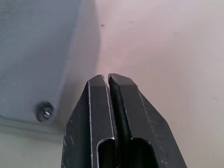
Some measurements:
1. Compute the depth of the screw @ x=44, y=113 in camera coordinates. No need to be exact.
About 3in
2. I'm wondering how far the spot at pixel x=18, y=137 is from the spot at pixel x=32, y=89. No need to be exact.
About 2in
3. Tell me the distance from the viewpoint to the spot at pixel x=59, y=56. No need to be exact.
About 3in
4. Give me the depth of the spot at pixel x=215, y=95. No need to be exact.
About 5in
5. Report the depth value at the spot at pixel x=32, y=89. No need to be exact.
About 3in
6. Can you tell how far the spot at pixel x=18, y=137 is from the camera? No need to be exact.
About 5in
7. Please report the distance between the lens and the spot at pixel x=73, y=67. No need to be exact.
About 4in
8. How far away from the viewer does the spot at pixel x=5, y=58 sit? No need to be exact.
About 3in
